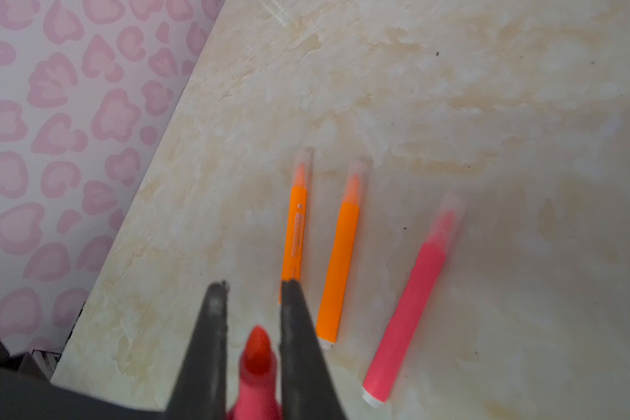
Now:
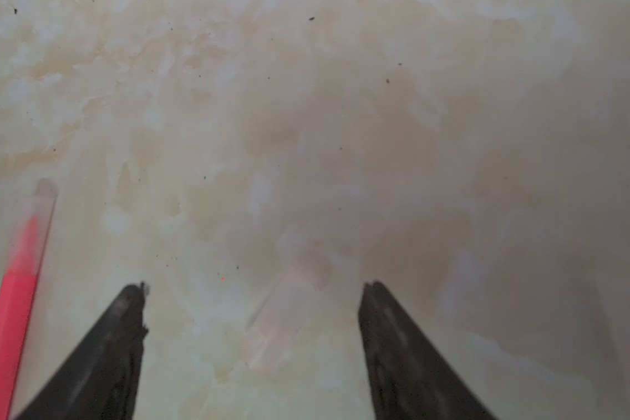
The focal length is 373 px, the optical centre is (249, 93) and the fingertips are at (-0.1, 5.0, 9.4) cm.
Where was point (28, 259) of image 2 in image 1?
[442, 242]
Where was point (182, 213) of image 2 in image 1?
[622, 265]
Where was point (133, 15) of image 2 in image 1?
[570, 75]
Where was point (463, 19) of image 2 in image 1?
out of view
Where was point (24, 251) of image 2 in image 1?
[439, 235]
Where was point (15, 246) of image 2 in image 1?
[430, 229]
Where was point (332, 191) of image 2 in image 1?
out of view
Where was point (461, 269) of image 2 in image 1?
out of view
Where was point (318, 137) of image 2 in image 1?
out of view
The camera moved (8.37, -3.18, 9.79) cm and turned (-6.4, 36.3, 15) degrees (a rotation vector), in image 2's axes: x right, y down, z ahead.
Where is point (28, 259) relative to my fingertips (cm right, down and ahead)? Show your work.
Same point in image 1: (442, 242)
Lens distortion: small
Corrected for the turn = (442, 242) rotated by (6.4, -36.3, -15) degrees = (212, 163)
Parallax in x = 212 − 28 = 184 px
Pixels from centre = 212 − 249 = -37 px
Depth = (focal length × move right − pixels from centre × move ahead) / parallax = (373 × 8.37 − (-37) × 9.79) / 184 = (3122.01 − (-362.23)) / 184 = 3484.24 / 184 = 18.9 cm
Right of the camera ≈ -11.2 cm
Down from the camera ≈ 7.9 cm
Offset = (right, down, depth) − fingertips = (-11.2, 7.9, 18.9) − (-0.1, 5.0, 9.4) = (-11.1, 2.9, 9.5) cm
Between the fingers? no
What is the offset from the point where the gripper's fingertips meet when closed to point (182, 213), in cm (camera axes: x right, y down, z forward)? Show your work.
Same point in image 1: (622, 265)
Lens distortion: small
Corrected for the turn = (622, 265) rotated by (6.4, -36.3, -15) degrees = (319, 130)
Parallax in x = 319 − 182 = 137 px
Pixels from centre = 319 − 249 = 70 px
Depth = (focal length × move right − pixels from centre × move ahead) / parallax = (373 × 8.37 − 70 × 9.79) / 137 = (3122.01 − 685.3) / 137 = 2436.71 / 137 = 17.8 cm
Right of the camera ≈ -3.2 cm
Down from the camera ≈ 5.4 cm
Offset = (right, down, depth) − fingertips = (-3.2, 5.4, 17.8) − (-0.1, 5.0, 9.4) = (-3.1, 0.4, 8.4) cm
Between the fingers? no
